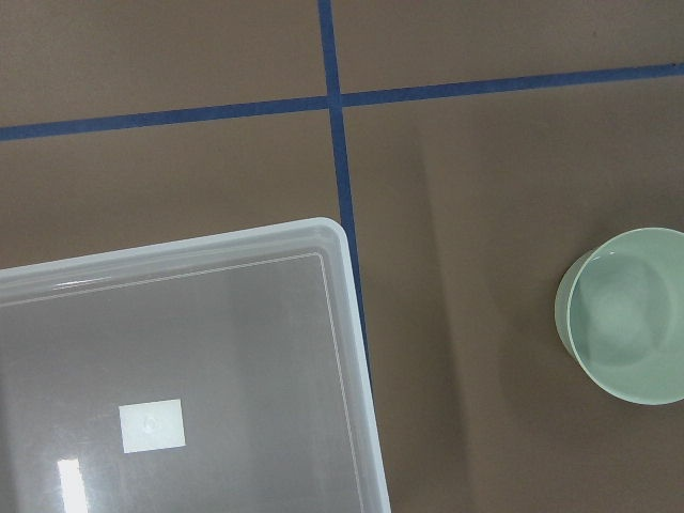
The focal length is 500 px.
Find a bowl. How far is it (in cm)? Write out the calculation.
Position in the image: (631, 322)
Endpoints: (619, 235), (619, 398)
Apparent size = 398 - 235 = 163 px
Physical size ≈ 11.6 cm
Distance = focal length * physical size / apparent size = 500 * 11.6 / 163 = 35.6 cm
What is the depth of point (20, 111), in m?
0.36
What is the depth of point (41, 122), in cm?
36.5
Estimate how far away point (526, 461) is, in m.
0.37
